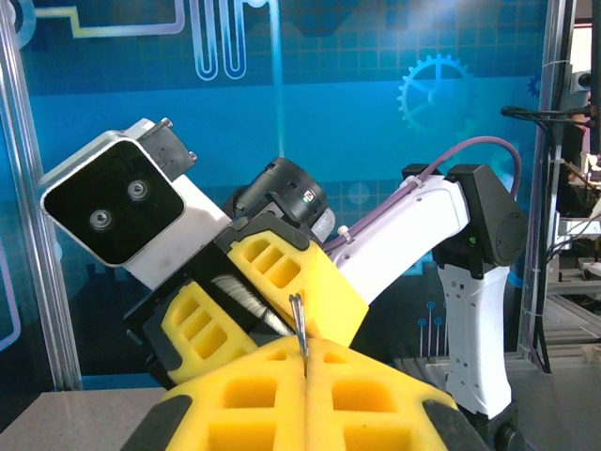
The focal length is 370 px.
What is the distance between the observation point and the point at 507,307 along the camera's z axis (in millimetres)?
798

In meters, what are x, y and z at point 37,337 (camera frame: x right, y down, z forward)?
(-0.538, 0.230, 0.739)

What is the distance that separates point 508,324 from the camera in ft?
2.652

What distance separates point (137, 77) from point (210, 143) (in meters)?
0.181

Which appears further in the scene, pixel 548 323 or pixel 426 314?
pixel 548 323

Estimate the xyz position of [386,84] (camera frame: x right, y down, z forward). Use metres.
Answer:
(0.165, -0.270, 0.699)

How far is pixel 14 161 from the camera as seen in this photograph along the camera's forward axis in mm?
683

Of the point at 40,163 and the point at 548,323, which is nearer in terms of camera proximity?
the point at 40,163

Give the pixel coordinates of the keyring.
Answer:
[299, 329]

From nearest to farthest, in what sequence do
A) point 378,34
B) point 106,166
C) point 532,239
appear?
point 106,166 → point 378,34 → point 532,239

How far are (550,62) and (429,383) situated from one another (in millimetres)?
657

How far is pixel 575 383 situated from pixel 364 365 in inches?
34.64

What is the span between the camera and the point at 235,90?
2.282ft

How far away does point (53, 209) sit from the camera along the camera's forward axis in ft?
0.452

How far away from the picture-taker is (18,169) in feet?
2.255

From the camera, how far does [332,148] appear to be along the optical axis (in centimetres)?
72.4

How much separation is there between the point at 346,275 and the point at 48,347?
0.767 m

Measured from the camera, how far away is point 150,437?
54 mm
